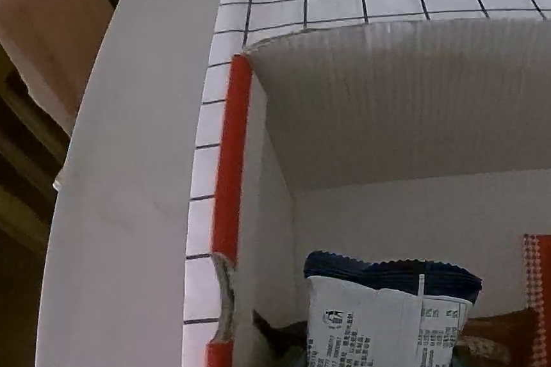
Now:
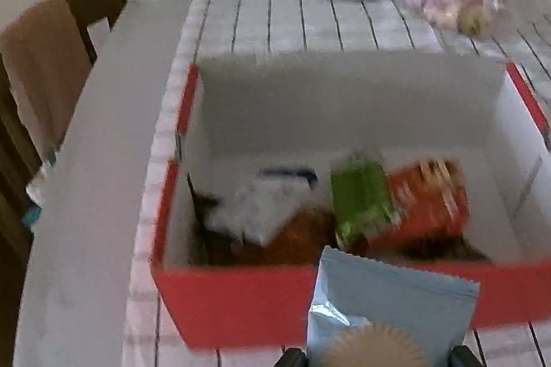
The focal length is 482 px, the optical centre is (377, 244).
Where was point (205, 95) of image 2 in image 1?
[270, 102]
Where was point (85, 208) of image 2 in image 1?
[102, 289]
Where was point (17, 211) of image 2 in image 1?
[46, 218]
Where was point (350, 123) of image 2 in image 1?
[528, 138]
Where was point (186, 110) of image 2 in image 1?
[234, 180]
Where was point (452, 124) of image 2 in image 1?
out of view
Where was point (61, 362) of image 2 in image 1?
out of view
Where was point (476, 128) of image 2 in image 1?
out of view
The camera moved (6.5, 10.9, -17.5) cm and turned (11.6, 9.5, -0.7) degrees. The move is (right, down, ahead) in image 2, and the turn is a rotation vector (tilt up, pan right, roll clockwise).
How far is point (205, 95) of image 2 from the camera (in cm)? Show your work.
Match in image 1: (270, 102)
Lens distortion: too large to triangulate
Depth ≈ 38.6 cm
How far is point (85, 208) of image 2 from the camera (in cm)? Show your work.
Match in image 1: (102, 289)
Lens distortion: too large to triangulate
Depth ≈ 39.6 cm
